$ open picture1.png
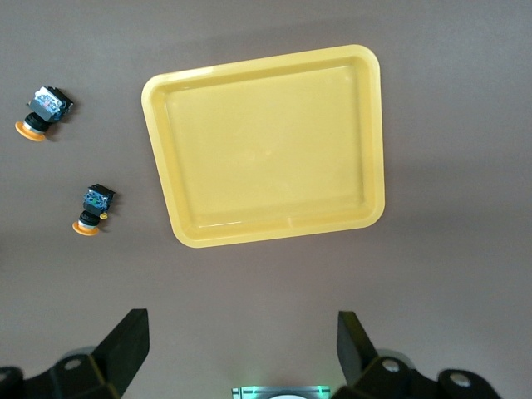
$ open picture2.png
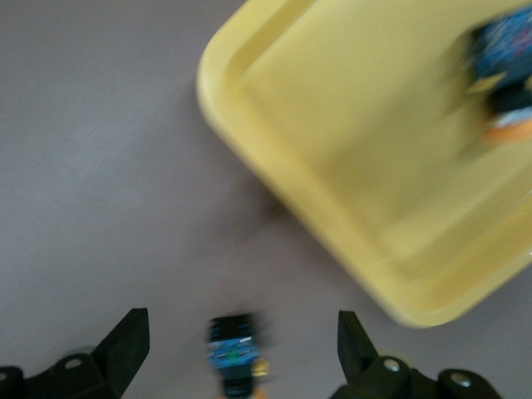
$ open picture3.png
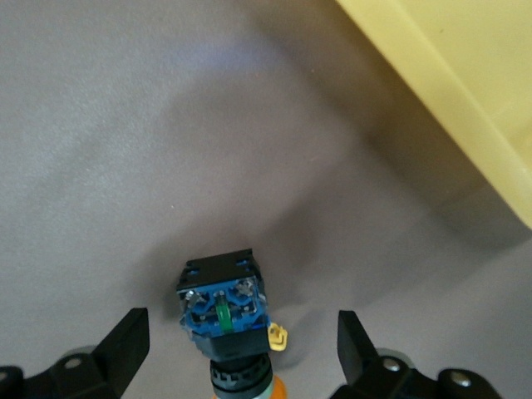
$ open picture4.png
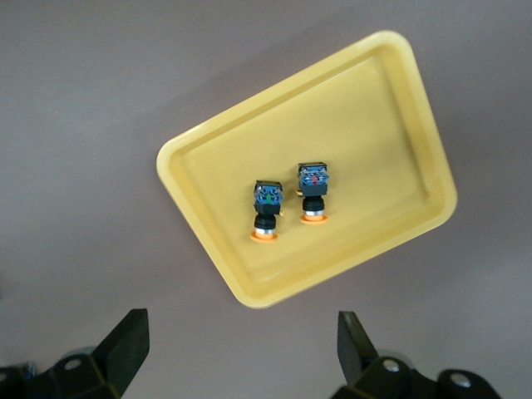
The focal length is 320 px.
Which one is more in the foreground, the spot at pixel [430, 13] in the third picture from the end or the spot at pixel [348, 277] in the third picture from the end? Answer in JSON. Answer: {"value": "spot at pixel [430, 13] in the third picture from the end"}
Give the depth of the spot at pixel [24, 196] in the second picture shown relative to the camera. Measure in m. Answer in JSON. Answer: {"value_m": 0.221}
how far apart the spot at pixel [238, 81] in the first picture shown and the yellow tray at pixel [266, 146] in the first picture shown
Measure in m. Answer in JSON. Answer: {"value_m": 0.101}
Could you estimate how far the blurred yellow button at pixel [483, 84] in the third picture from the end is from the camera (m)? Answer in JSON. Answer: {"value_m": 0.205}
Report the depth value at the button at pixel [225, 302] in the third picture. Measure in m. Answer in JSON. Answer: {"value_m": 0.126}
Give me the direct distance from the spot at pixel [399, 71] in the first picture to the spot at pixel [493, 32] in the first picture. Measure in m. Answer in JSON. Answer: {"value_m": 0.133}
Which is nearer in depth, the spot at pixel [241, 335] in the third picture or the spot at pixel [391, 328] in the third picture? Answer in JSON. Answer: {"value": "spot at pixel [241, 335] in the third picture"}
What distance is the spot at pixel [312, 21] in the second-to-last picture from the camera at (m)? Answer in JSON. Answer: {"value_m": 0.130}
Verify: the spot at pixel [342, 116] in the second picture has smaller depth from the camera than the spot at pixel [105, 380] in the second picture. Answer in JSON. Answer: {"value": false}
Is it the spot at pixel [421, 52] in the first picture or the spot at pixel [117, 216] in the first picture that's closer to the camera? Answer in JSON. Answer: {"value": "spot at pixel [421, 52] in the first picture"}
